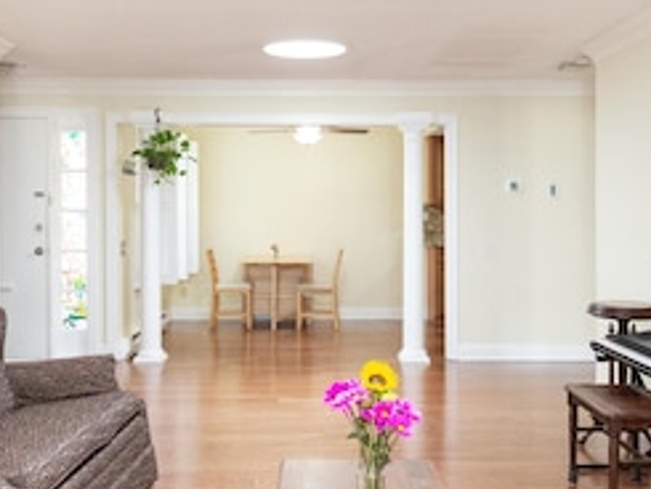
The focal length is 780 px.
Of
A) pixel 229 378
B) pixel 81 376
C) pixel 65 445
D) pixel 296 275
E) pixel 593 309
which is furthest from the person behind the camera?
pixel 296 275

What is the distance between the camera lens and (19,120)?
614 centimetres

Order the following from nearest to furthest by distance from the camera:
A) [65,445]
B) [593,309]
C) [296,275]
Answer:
[65,445] < [593,309] < [296,275]

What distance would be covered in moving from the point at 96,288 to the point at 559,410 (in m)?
3.67

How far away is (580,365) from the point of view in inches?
247

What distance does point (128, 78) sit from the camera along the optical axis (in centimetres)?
604

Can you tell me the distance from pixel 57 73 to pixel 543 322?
4320mm

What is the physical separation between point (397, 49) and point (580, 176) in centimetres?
219

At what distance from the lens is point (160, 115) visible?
20.6ft

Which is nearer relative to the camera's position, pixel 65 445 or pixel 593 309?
pixel 65 445

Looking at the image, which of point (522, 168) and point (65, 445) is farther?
point (522, 168)

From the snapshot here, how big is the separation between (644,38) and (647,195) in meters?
0.88

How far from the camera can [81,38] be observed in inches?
183

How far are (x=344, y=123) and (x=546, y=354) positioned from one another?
8.18 ft

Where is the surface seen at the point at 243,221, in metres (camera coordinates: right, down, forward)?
(-0.95, -0.28, 8.82)

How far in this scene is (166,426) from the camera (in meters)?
4.62

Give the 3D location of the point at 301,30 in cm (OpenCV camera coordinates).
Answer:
(-14, -125, 444)

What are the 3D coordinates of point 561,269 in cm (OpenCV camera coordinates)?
(191, 19, 636)

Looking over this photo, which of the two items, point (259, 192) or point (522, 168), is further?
point (259, 192)

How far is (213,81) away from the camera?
243 inches

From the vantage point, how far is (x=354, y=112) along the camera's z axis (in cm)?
627

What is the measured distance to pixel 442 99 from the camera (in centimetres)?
629

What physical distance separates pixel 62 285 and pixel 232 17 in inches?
121
